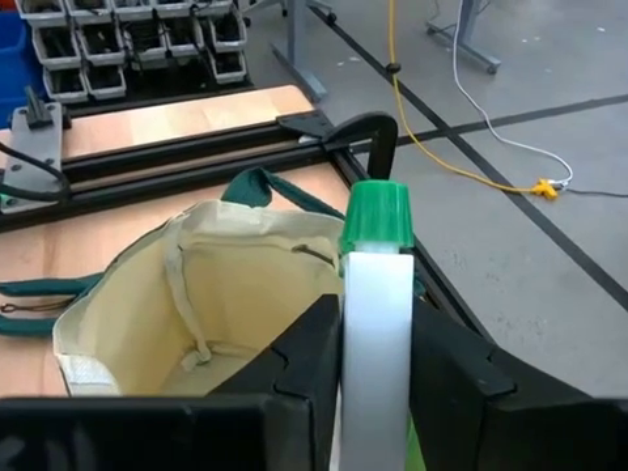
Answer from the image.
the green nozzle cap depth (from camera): 9 cm.
